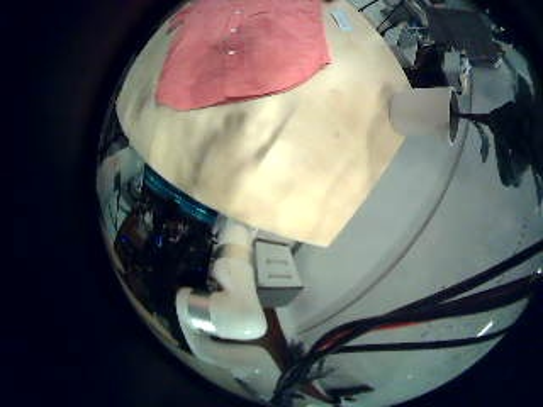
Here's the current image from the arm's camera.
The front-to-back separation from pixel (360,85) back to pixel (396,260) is three hundred twenty millimetres.
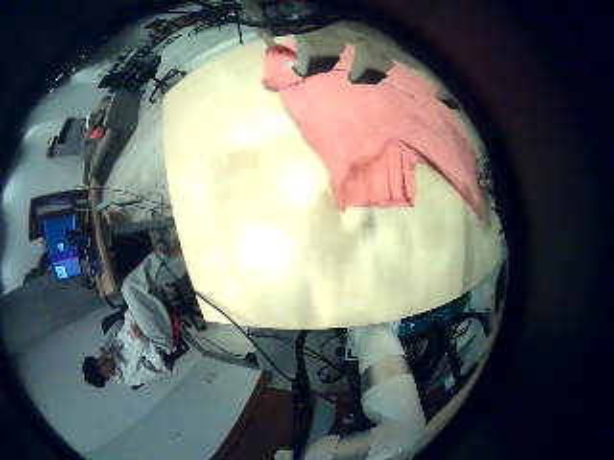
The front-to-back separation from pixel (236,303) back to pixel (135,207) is one thousand three hundred fifty-nine millimetres.
